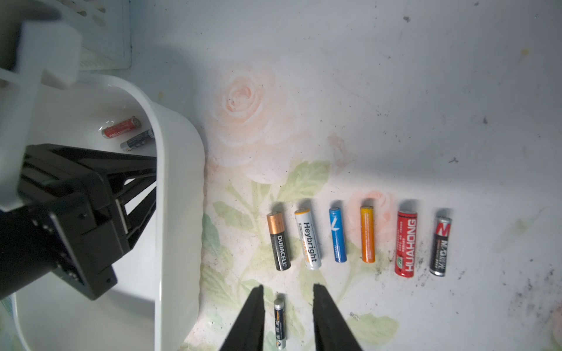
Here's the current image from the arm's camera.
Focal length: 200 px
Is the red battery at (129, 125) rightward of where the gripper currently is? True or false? False
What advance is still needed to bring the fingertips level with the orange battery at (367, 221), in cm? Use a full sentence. Depth-wise, along the approach, the orange battery at (367, 221) lies in front of the fingers by 6.7 cm.
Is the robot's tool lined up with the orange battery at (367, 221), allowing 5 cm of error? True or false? False
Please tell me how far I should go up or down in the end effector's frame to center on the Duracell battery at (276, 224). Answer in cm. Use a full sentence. The up/down offset of the Duracell battery at (276, 224) from the tool axis, in the gripper frame, is 2.2 cm down.
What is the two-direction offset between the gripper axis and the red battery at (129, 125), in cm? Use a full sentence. To line the gripper up with the red battery at (129, 125) in its own frame, it should move 15.7 cm left and 4.5 cm up.
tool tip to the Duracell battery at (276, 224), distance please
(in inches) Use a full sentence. The distance separating the Duracell battery at (276, 224) from the fingertips is 3.1 in.
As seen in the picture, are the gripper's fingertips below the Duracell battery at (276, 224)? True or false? True.
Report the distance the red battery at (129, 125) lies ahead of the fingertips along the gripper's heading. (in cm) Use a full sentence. In the gripper's forward direction, the gap from the tips to the red battery at (129, 125) measures 13.9 cm.
